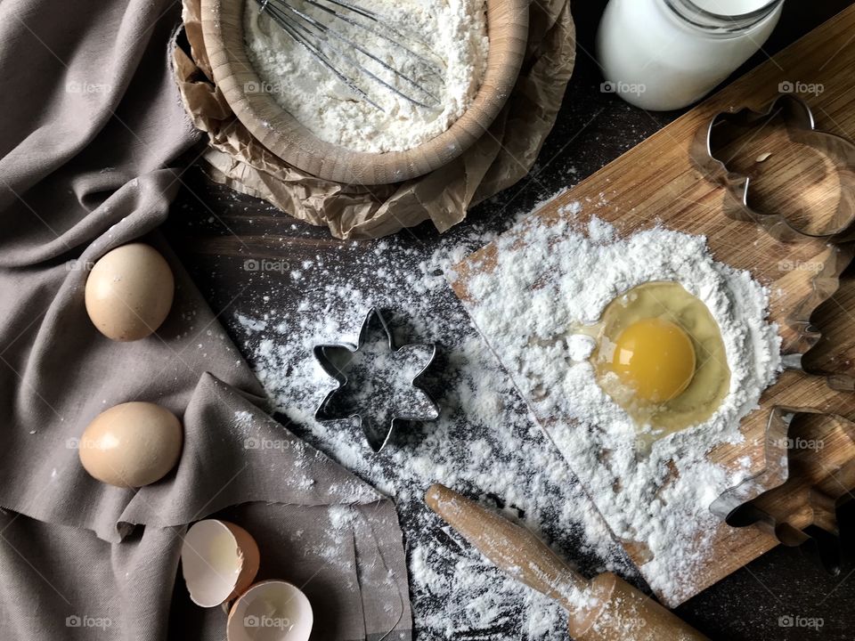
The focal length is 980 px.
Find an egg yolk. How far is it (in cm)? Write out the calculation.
Pixel: (654, 359)
Endpoints: (625, 328), (682, 391)
Span in pixels = √((682 - 625)² + (391 - 328)²) = 85 px
True span ≈ 4.4 cm
Depth = focal length · true span / span in pixels = 980 · 4.4 / 85 = 50.7 cm
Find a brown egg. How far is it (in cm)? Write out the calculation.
Pixel: (132, 444)
Endpoints: (80, 458), (182, 431)
Span in pixels = √((182 - 80)² + (458 - 431)²) = 106 px
True span ≈ 5.4 cm
Depth = focal length · true span / span in pixels = 980 · 5.4 / 106 = 49.9 cm
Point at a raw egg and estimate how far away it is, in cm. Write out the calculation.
Pixel: (662, 356)
Endpoints: (628, 290), (696, 424)
Span in pixels = √((696 - 628)² + (424 - 290)²) = 150 px
True span ≈ 7.9 cm
Depth = focal length · true span / span in pixels = 980 · 7.9 / 150 = 51.6 cm
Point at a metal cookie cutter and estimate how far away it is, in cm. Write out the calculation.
Pixel: (339, 368)
Endpoints: (334, 344), (405, 419)
Span in pixels = √((405 - 334)² + (419 - 344)²) = 103 px
True span ≈ 5.5 cm
Depth = focal length · true span / span in pixels = 980 · 5.5 / 103 = 52.3 cm
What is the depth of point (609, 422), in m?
0.52
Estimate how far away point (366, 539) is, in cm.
53.2
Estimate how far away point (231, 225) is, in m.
0.54
